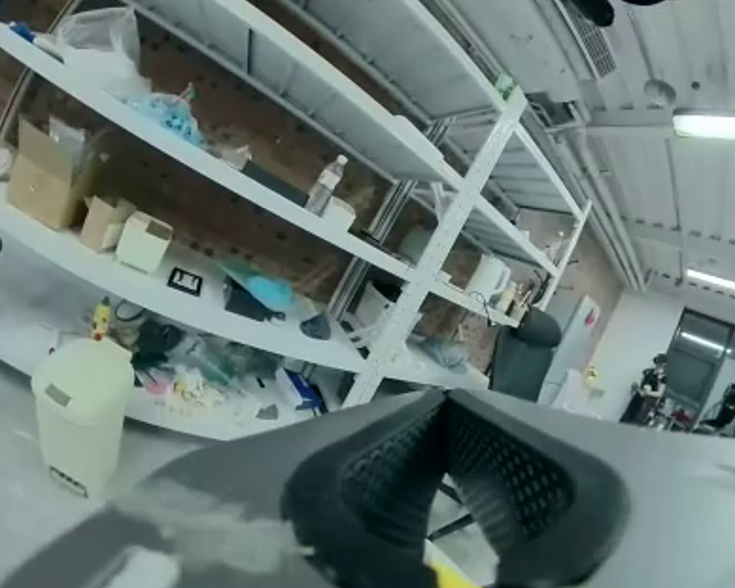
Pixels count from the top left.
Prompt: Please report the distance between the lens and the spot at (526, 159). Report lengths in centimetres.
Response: Roughly 118.3 centimetres.

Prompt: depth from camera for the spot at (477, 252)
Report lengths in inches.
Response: Roughly 76.3 inches.

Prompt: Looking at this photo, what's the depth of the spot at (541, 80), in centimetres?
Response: Roughly 123.3 centimetres.

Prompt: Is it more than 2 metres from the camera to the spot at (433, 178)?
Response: No.

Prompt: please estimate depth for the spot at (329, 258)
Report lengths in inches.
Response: Roughly 61.2 inches.

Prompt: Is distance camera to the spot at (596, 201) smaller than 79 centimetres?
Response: No.

